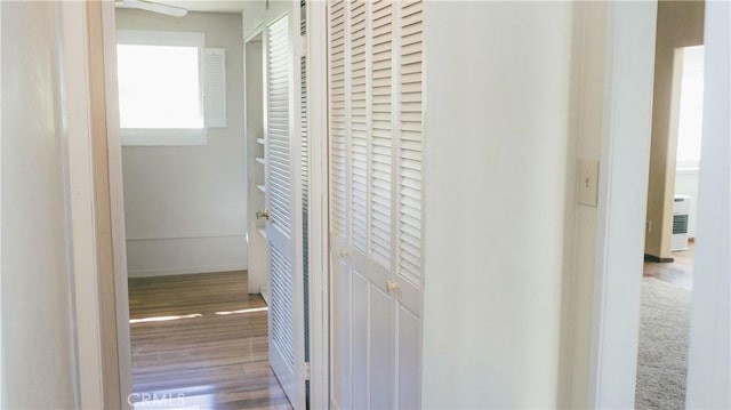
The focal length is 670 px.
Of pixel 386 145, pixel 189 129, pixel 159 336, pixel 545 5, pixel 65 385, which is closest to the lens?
pixel 65 385

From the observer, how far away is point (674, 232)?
704cm

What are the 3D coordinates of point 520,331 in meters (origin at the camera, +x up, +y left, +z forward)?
(-0.36, -0.44, 1.91)

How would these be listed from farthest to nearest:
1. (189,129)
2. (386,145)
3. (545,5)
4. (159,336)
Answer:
1. (189,129)
2. (159,336)
3. (386,145)
4. (545,5)

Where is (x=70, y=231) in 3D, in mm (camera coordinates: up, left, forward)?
(-72, 809, 1843)

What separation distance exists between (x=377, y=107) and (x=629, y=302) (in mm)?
1012

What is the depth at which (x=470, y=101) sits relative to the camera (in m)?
1.80

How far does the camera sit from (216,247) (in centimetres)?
635

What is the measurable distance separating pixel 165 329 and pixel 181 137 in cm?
212

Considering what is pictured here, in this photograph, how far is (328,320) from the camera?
290 cm

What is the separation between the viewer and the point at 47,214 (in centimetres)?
131

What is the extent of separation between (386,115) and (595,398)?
1.05 meters

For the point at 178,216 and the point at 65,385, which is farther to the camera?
the point at 178,216

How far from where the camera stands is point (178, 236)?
20.5 feet

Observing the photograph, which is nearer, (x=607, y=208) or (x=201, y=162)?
(x=607, y=208)

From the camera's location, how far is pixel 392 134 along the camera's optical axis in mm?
2131

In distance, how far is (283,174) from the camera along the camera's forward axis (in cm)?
326

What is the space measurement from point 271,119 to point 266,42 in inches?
16.8

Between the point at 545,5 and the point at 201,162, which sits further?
the point at 201,162

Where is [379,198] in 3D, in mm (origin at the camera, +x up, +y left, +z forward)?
(23, -49, 2291)

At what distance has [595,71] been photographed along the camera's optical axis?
174 centimetres

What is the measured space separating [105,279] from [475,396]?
1.41 m

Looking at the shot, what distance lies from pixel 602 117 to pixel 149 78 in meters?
5.11
